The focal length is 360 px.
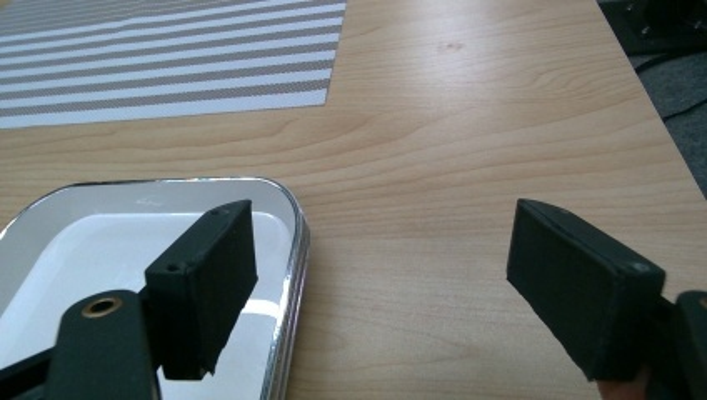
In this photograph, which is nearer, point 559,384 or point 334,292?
point 559,384

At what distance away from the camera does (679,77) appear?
3.646 ft

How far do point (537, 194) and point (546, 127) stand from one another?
0.04 metres

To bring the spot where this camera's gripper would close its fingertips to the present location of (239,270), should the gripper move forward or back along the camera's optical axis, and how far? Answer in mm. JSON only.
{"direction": "back", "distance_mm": 23}

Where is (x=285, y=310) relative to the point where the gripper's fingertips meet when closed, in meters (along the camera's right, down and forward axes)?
(-0.033, 0.034, 0.020)

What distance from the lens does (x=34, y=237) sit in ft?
0.61

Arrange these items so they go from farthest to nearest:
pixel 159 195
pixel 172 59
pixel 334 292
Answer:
pixel 172 59
pixel 159 195
pixel 334 292

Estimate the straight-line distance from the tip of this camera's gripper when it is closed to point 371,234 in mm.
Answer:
62

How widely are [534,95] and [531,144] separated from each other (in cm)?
3.8

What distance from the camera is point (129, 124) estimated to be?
0.26 meters

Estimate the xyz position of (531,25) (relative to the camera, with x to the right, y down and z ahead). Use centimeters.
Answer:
(12.0, -11.7, 24.2)

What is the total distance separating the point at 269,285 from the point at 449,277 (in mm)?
80

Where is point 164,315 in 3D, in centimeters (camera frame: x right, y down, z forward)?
(-3.6, 2.2, 7.0)

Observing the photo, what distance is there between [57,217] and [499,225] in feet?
0.75

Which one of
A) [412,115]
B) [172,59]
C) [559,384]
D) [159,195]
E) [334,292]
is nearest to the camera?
[559,384]

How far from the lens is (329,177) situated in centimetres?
19.8

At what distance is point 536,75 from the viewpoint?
8.41 inches

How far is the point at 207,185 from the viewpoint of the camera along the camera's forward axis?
0.18 m

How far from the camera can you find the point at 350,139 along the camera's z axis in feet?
0.69

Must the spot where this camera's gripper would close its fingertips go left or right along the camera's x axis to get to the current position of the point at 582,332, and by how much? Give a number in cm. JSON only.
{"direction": "right", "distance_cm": 3.6}

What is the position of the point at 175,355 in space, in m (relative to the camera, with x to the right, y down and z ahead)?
(-0.035, 0.031, 0.072)

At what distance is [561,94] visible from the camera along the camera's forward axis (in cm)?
20.2

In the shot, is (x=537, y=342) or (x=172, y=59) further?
(x=172, y=59)

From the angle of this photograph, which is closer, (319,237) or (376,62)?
(319,237)

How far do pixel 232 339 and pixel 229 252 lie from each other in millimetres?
88

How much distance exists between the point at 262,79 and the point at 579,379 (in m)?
0.25

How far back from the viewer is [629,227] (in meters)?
0.15
